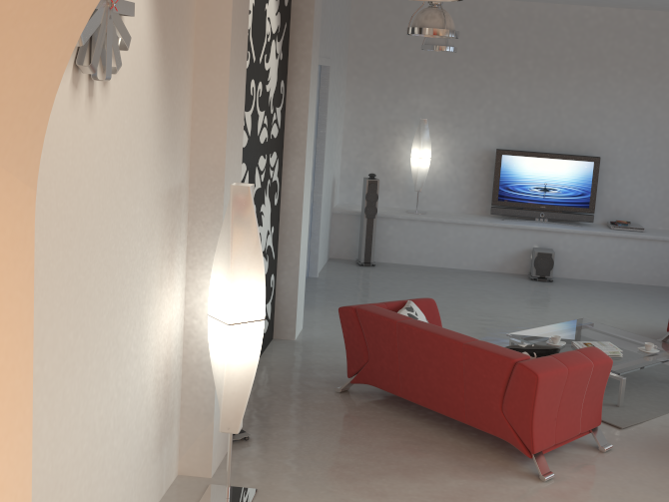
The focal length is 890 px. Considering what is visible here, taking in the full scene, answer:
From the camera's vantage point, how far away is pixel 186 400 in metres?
5.24

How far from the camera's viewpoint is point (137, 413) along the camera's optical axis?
4495 mm

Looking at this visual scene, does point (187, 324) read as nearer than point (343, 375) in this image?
Yes

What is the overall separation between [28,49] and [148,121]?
97.9 inches

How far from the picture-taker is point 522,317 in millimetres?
9248

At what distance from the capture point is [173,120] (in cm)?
461

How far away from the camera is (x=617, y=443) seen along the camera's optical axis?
6.09 meters

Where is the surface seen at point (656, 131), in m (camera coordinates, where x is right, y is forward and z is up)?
(4.25, 11.38, 1.58)

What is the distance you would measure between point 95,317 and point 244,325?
1.09 meters

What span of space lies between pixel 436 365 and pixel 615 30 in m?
7.06

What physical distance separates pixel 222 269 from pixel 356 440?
183 cm

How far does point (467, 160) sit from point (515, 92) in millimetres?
1099

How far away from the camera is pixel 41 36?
5.90 feet

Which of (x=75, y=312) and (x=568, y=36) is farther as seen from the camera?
(x=568, y=36)

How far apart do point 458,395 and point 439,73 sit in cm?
666

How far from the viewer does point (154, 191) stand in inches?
174

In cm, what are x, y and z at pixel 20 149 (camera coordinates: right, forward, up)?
(-66, 192, 22)

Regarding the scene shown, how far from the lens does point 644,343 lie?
7.27 metres

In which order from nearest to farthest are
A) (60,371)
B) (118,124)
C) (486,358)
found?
(60,371) → (118,124) → (486,358)

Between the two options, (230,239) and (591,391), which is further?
(591,391)

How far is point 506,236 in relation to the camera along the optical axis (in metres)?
11.3

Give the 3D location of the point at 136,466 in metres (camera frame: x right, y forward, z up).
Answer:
(-0.99, 4.56, -1.08)

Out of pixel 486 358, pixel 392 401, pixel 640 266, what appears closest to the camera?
pixel 486 358
